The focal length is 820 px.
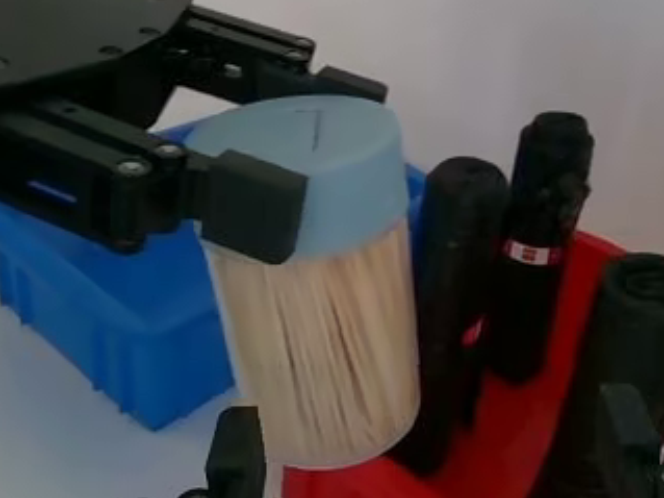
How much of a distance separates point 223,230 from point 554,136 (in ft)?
0.900

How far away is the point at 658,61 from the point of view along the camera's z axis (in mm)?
515

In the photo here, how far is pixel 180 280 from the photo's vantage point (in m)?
0.548

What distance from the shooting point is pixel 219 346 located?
433 mm

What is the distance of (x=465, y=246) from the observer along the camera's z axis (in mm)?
339

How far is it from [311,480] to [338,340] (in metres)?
0.196

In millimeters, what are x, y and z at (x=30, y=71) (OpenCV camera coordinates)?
(-60, -36, 167)

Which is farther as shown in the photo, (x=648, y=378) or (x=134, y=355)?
(x=134, y=355)

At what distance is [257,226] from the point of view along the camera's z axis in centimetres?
16.3

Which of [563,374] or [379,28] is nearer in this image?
[563,374]

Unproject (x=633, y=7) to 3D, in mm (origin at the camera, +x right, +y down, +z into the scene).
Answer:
(199, -159, 513)

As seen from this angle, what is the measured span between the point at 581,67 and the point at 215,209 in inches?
17.95

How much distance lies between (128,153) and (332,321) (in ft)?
0.187

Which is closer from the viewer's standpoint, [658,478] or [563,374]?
[658,478]

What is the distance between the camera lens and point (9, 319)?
49.3 centimetres

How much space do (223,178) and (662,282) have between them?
0.639 ft

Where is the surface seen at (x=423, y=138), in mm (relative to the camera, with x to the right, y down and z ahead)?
(78, -94, 686)

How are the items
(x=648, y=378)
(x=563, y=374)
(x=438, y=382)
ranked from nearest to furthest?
(x=648, y=378) → (x=438, y=382) → (x=563, y=374)

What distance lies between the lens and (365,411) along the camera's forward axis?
7.86 inches

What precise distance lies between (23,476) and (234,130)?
0.288 m

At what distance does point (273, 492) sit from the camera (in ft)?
1.318

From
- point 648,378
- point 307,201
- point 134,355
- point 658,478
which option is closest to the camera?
point 658,478

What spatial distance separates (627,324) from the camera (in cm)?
28.0
